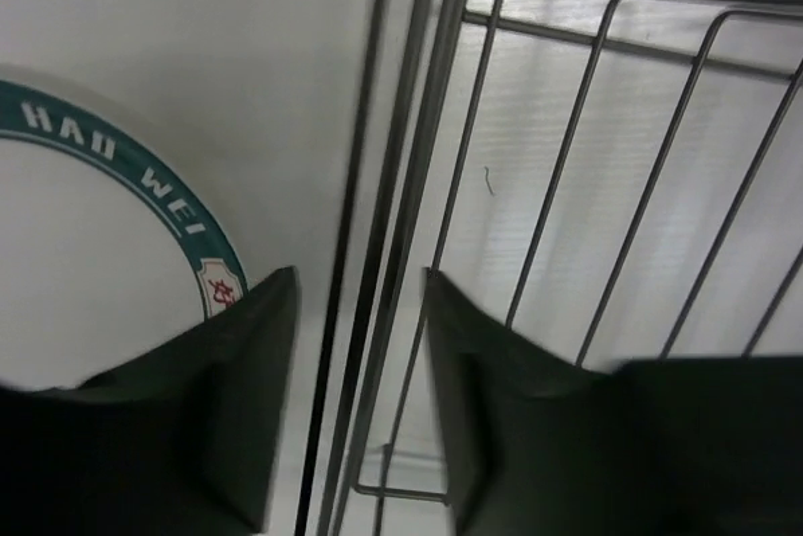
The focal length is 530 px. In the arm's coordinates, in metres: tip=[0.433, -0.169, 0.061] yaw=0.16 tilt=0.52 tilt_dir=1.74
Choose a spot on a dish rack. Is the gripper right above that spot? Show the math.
Dish rack: pixel (739, 6)
Where the gripper would land: (361, 224)
Offset right in the picture ≈ 0.115 m
Offset up in the picture ≈ 0.073 m
Picture right, in the arm's axes = (cos(yaw), sin(yaw)) = (cos(0.16), sin(0.16)) = (0.987, 0.159)
Picture up, in the arm's axes = (-sin(yaw), cos(yaw)) = (-0.159, 0.987)
Move = offset right × picture right + offset up × picture up = 0.115 × (0.987, 0.159) + 0.073 × (-0.159, 0.987) = (0.102, 0.090) m
Target = tip + move = (0.433, -0.169) + (0.102, 0.090) = (0.535, -0.079) m
Distance to move = √(0.102² + 0.090²) = 0.136 m
Lined up (within 0.02 m)? 0.136 ≥ 0.02, so no
